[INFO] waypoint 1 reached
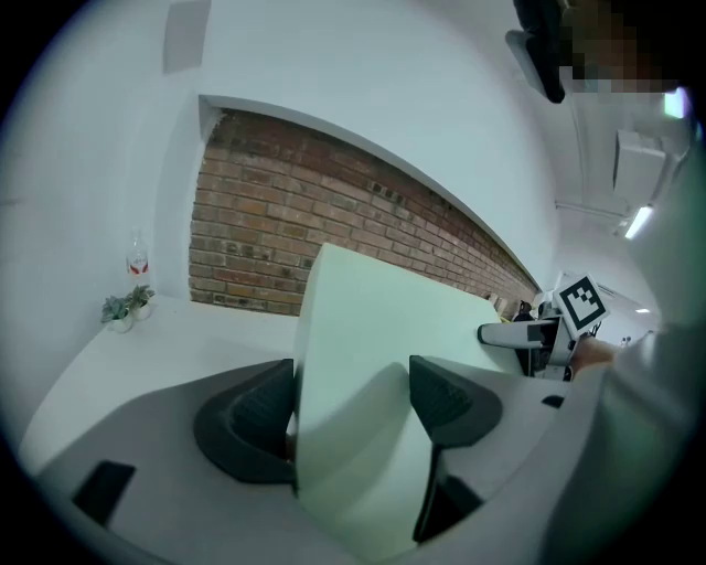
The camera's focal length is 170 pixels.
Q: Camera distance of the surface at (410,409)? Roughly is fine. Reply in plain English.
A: 83 mm or so.
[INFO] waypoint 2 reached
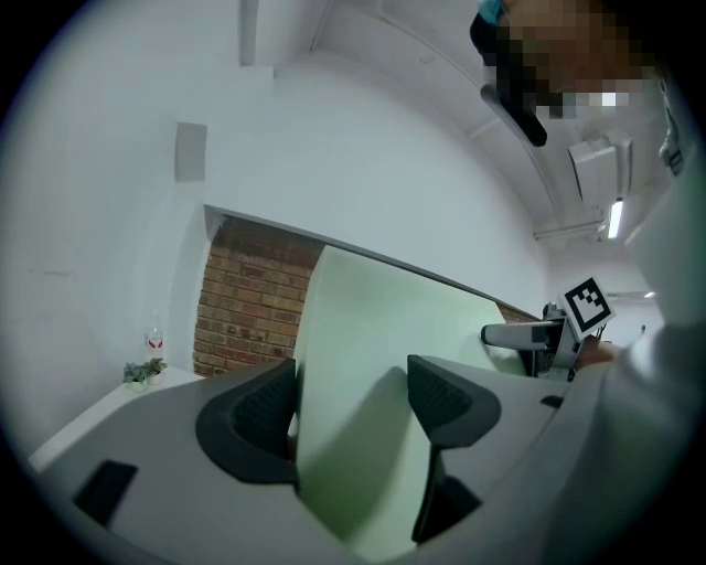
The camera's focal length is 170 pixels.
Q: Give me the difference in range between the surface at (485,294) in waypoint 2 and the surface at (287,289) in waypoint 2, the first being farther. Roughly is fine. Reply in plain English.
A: The surface at (485,294) in waypoint 2 sits 386 mm further back.
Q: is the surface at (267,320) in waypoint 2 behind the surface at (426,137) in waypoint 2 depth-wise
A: Nope.
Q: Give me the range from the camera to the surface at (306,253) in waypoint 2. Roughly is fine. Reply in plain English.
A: Around 816 mm.
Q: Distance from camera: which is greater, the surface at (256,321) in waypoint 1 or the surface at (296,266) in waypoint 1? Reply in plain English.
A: The surface at (296,266) in waypoint 1 is farther.
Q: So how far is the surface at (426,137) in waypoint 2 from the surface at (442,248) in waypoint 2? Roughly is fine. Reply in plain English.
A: Around 903 mm.
